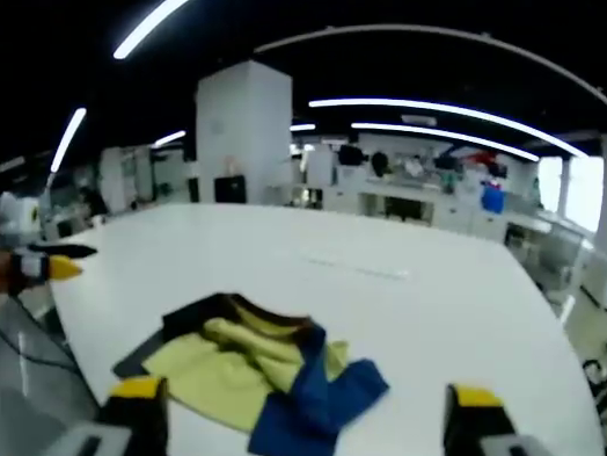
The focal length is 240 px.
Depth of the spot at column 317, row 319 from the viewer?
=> 38.8 cm
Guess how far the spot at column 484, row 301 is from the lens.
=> 42.4 cm
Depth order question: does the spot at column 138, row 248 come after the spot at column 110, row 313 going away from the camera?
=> yes
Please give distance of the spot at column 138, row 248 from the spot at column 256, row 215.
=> 60.3 cm
